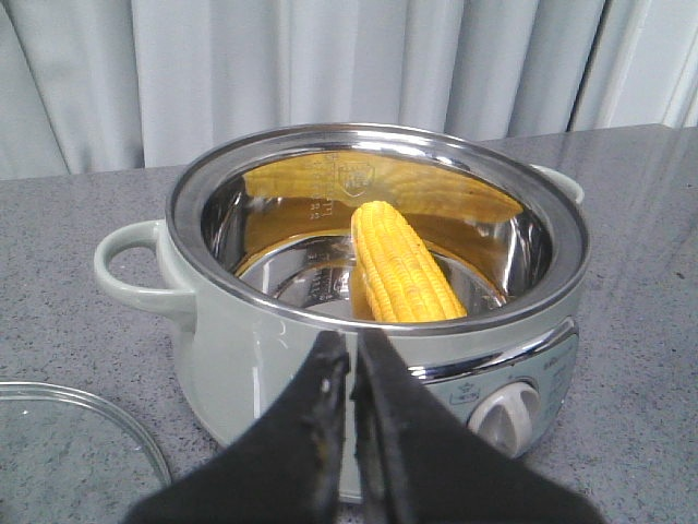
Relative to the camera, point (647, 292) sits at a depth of 20 inches.
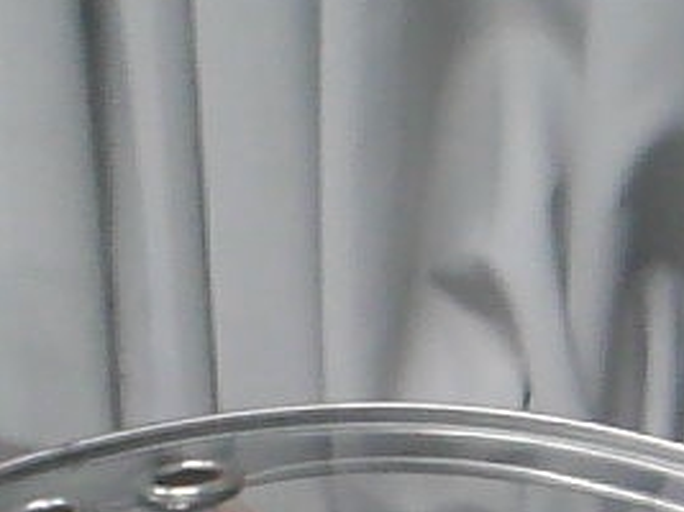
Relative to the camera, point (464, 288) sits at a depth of 24 inches.
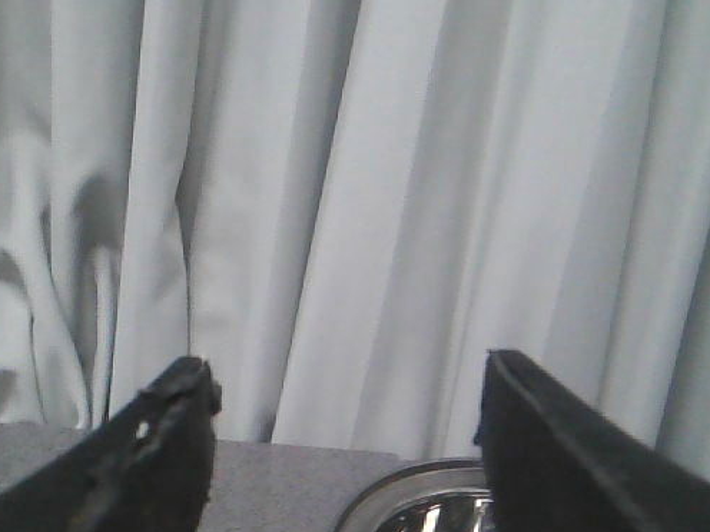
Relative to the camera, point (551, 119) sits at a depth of 26 inches.
